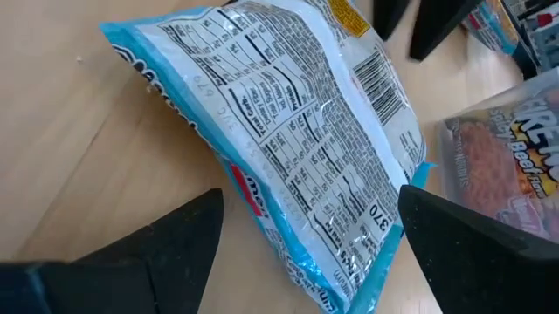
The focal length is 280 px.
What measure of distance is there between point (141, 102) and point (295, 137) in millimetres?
58

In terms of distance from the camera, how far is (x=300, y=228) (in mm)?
101

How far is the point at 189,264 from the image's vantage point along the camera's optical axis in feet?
0.257

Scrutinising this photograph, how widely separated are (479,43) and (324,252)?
1.443 ft

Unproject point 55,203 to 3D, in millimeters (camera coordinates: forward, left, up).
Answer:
(82, 66, -14)

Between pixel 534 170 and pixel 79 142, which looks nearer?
pixel 79 142

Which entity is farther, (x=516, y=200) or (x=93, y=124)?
(x=516, y=200)

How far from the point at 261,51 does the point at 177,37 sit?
29mm

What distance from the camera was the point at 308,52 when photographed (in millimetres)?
115

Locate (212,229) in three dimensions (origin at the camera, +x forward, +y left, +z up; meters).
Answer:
(0.094, 0.023, -0.024)

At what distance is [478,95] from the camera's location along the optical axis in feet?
1.104

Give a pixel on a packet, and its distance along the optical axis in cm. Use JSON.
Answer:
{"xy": [501, 166], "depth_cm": 18.6}

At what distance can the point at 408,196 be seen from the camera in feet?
0.319

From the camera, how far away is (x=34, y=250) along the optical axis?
7.7 cm

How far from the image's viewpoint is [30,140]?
0.269ft

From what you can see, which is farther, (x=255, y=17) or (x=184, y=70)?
(x=255, y=17)

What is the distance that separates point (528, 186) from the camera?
170 mm
